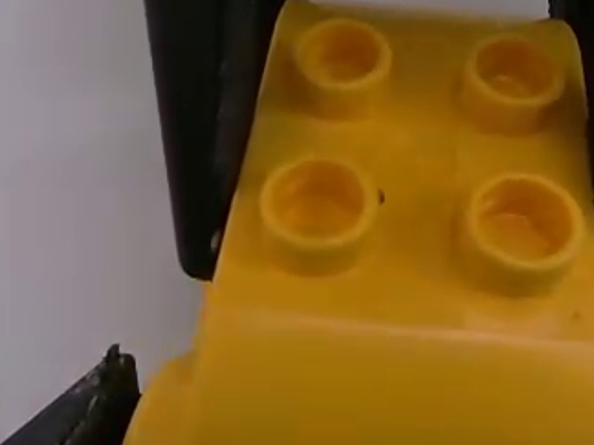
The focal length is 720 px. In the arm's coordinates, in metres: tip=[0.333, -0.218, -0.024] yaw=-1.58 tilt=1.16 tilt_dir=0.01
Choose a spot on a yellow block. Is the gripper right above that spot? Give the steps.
Yellow block: pixel (395, 396)
Going straight down, the gripper lands at: (347, 396)
Error right in the image: about 0.005 m
Error up in the image: about -0.013 m
Image right, in the arm's axes = (cos(yaw), sin(yaw)) = (cos(-1.58), sin(-1.58)) = (-0.009, -1.000)
Image up, in the arm's axes = (-sin(yaw), cos(yaw)) = (1.000, -0.009)
Move = error right * image right + error up * image up = 0.005 * (-0.009, -1.000) + (-0.013) * (1.000, -0.009) = (-0.013, -0.005) m
Target = tip + move = (0.333, -0.218) + (-0.013, -0.005) = (0.320, -0.223) m
Length of the move = sqrt((-0.013)^2 + (-0.005)^2) = 0.014 m
Lined up (within 0.02 m)? 0.014 < 0.02, so yes
